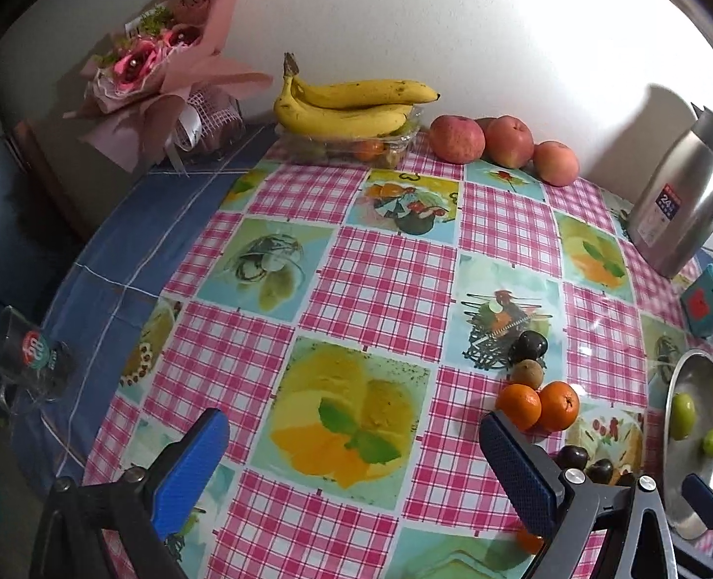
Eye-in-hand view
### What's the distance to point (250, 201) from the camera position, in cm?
35.5cm.

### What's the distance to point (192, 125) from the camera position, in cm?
31.9cm.

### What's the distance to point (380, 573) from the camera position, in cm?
13.9cm.

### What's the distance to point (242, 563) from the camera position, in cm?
14.3cm.

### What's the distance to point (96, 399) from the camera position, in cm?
21.8cm.

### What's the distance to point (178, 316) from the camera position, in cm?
26.9cm.

